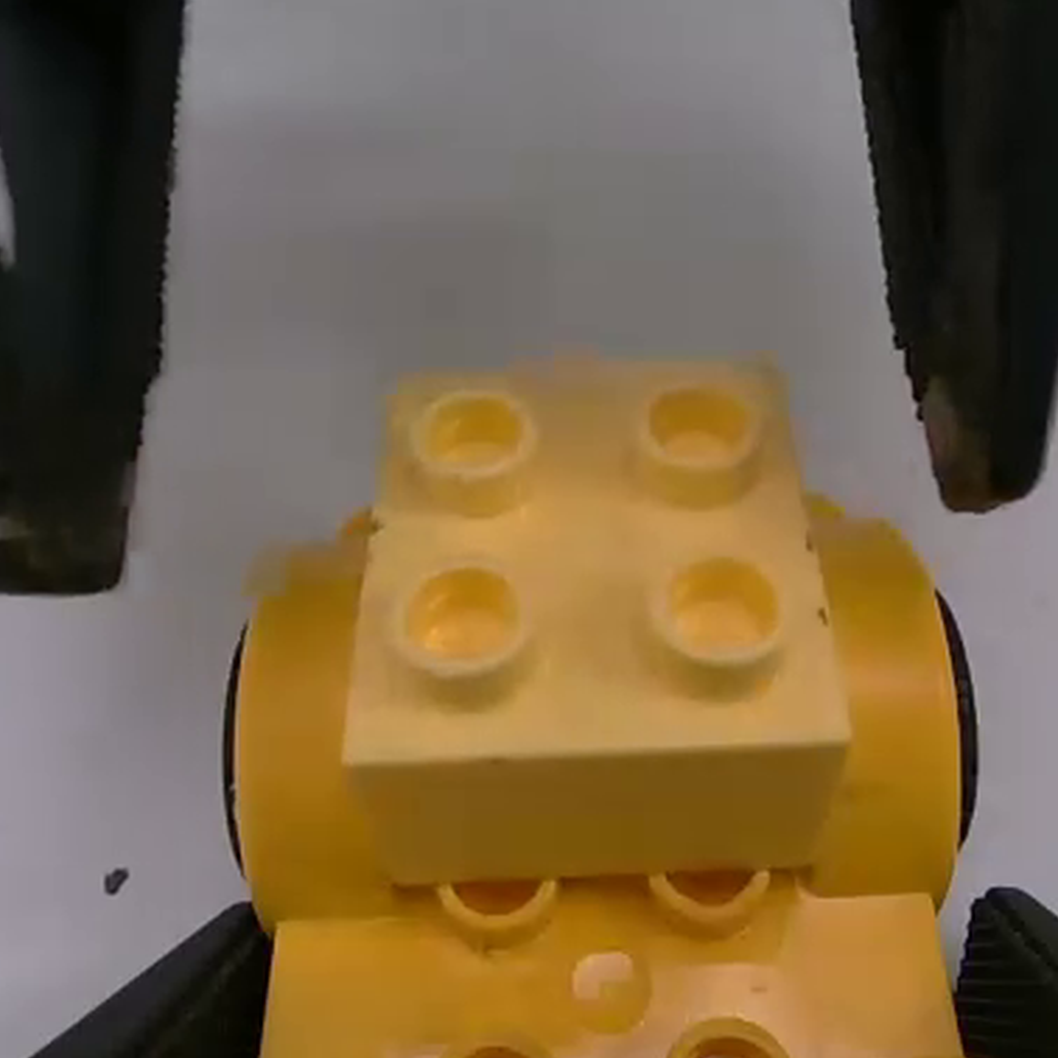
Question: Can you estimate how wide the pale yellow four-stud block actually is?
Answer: 1.3 in

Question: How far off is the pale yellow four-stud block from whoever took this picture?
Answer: 3.0 in

